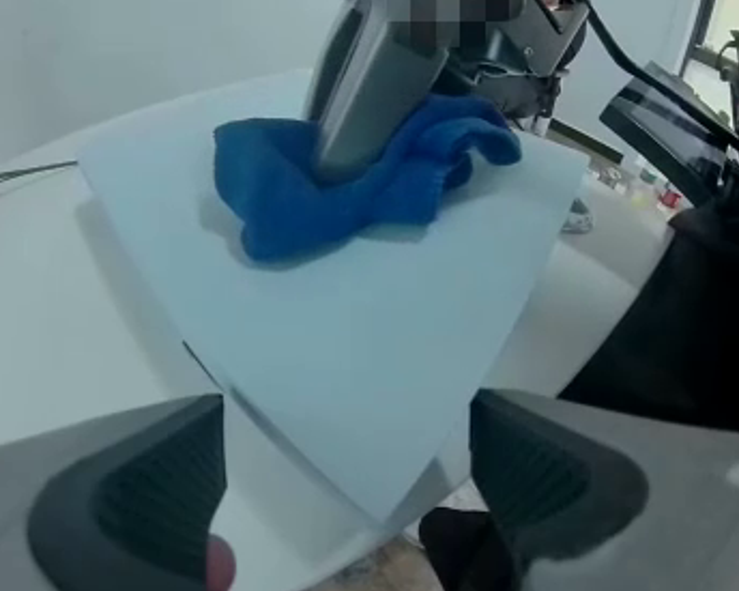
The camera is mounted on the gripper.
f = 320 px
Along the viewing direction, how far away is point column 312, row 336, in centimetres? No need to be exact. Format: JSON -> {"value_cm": 11}
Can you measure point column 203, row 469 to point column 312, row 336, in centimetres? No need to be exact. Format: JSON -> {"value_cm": 5}
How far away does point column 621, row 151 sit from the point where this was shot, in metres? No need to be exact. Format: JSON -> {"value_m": 1.88}
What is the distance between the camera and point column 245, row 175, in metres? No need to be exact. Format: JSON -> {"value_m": 0.11}
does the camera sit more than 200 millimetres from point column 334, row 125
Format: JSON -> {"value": false}
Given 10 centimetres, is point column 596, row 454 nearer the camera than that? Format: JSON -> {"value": true}
